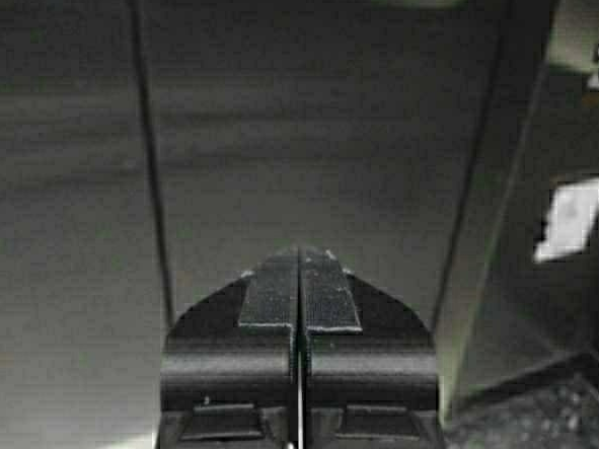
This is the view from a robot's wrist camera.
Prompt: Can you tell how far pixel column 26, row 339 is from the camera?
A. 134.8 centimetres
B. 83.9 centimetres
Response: B

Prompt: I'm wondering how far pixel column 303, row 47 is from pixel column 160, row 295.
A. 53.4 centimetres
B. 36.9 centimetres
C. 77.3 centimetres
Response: B

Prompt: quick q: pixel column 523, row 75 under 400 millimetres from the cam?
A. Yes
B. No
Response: B

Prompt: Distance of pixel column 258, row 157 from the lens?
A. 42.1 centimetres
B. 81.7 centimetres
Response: B

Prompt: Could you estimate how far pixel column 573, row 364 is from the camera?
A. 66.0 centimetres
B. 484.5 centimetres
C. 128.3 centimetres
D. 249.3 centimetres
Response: C

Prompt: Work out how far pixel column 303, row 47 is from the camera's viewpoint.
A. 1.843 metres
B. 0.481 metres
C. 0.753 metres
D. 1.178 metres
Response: C

